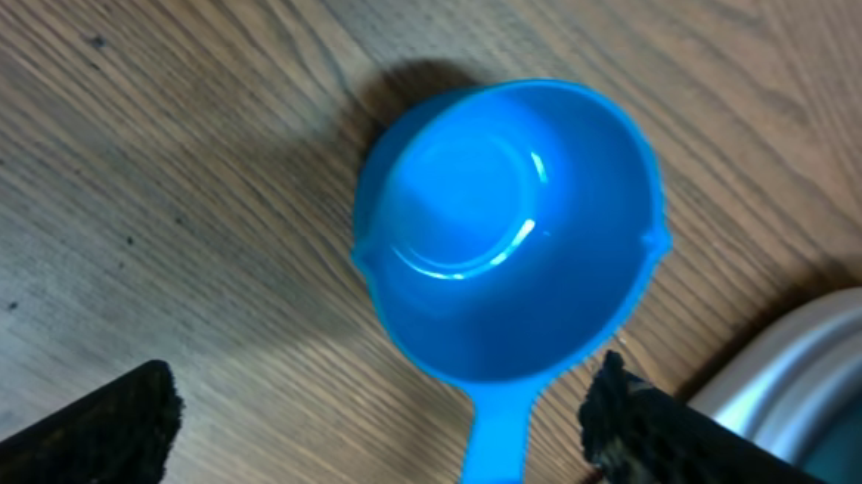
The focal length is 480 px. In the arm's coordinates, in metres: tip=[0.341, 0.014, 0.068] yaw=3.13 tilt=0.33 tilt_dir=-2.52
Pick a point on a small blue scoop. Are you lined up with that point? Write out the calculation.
Small blue scoop: at (512, 233)
Going straight down, the gripper lands at: (329, 261)
Offset right in the picture ≈ 0.066 m
Offset up in the picture ≈ 0.008 m
Picture right, in the arm's axes = (cos(yaw), sin(yaw)) = (cos(3.13), sin(3.13)) = (-1.000, 0.012)
Picture up, in the arm's axes = (-sin(yaw), cos(yaw)) = (-0.012, -1.000)
Move = offset right · picture right + offset up · picture up = 0.066 · (-1.000, 0.012) + 0.008 · (-0.012, -1.000) = (-0.066, -0.007) m
Goal = tip + move = (0.341, 0.014) + (-0.066, -0.007) = (0.275, 0.007) m
Length of the move = √((-0.066)² + (-0.007)²) = 0.066 m
Lined up (within 0.02 m)? 0.066 ≥ 0.02, so no
